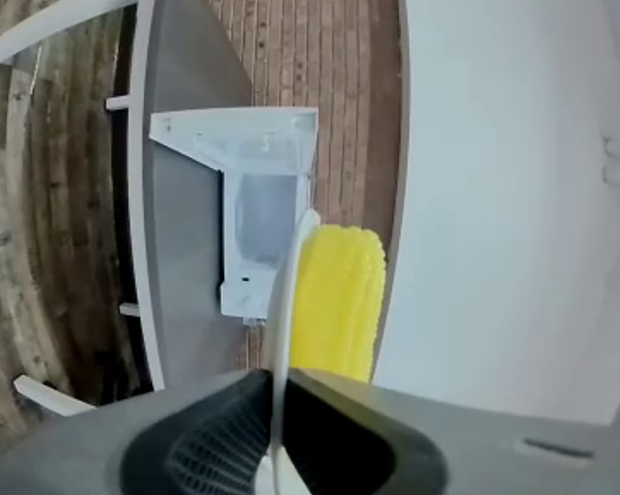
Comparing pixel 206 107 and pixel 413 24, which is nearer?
pixel 206 107

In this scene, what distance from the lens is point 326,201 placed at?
1182 mm

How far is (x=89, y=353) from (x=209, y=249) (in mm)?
1025

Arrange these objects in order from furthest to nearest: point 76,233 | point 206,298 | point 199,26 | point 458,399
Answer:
point 458,399 → point 76,233 → point 206,298 → point 199,26

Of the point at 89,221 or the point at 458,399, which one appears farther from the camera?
the point at 458,399

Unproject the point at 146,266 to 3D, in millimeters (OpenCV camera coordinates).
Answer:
(-282, 33, 393)

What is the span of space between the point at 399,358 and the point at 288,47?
1.604 metres

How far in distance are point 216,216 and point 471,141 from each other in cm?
109.1

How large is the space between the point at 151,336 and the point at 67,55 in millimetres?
1231

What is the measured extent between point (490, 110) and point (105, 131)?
1831 mm

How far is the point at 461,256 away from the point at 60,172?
1795 mm

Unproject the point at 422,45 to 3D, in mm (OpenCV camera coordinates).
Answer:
(502, -859, 914)

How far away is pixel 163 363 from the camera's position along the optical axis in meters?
0.442

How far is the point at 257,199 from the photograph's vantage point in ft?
2.477

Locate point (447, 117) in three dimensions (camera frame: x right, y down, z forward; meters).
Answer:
(0.596, -0.549, 0.986)

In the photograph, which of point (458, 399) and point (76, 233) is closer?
point (76, 233)

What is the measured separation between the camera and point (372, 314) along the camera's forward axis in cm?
14.5

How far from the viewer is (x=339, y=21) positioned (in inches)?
39.13

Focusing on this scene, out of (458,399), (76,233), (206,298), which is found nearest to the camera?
(206,298)

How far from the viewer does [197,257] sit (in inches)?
22.89

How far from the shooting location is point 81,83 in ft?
2.529

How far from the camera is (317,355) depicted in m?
0.135

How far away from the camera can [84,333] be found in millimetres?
937
